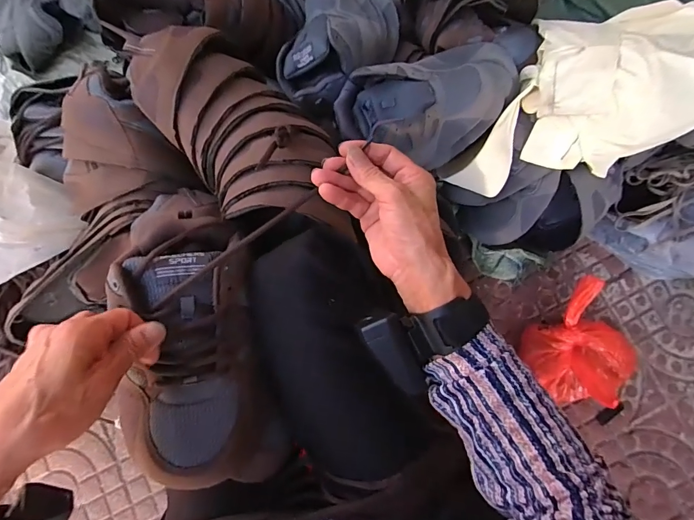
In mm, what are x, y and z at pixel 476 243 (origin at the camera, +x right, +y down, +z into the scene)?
(255, -35, 748)

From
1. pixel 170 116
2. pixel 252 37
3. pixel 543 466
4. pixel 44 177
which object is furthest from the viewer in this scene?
pixel 252 37

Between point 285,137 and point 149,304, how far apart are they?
0.205 metres

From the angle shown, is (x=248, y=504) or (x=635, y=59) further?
(x=635, y=59)

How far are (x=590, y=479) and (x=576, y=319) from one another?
1.602 feet

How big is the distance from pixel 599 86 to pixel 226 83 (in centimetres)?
49.9

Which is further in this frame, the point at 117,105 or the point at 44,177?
the point at 44,177

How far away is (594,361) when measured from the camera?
0.696 metres

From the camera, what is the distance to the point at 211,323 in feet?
1.064

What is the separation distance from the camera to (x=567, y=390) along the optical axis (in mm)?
712

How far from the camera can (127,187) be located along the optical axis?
1.517ft

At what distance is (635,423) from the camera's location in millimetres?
758

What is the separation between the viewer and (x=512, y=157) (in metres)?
0.668

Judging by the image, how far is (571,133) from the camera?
1.901 feet

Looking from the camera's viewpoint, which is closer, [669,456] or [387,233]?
[387,233]

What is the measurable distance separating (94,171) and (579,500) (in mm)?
558

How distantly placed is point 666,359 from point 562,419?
696 mm

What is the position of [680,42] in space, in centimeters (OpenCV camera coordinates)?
(46.6, -30.5, 51.4)

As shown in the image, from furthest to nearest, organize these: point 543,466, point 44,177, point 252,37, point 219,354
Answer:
point 252,37 → point 44,177 → point 219,354 → point 543,466

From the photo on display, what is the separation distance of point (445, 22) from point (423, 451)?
25.55 inches

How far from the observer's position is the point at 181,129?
427 millimetres

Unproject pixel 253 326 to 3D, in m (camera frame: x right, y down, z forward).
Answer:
(-0.082, 0.057, 0.344)

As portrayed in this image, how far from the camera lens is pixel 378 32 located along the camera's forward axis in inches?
24.60
